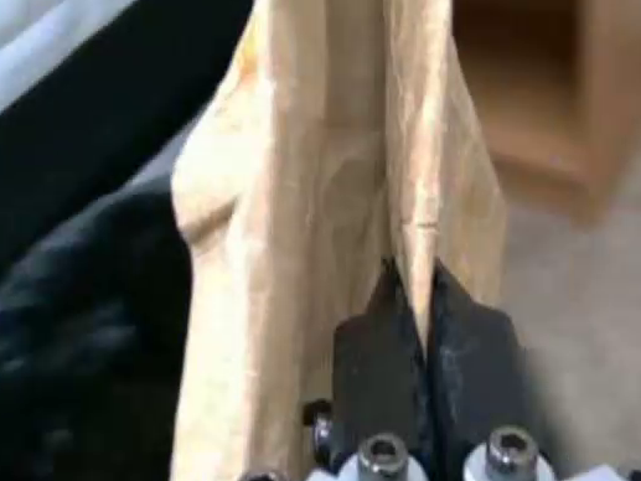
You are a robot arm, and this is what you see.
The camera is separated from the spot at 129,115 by 0.737 m.
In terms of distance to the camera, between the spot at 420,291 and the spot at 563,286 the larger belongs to the spot at 563,286.
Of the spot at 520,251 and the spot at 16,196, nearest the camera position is the spot at 16,196.
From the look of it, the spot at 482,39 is 0.971 m from the camera.
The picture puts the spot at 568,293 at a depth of 0.712 m.
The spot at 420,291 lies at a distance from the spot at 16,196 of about 0.636 m.
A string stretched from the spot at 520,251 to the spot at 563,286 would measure 0.073 m.
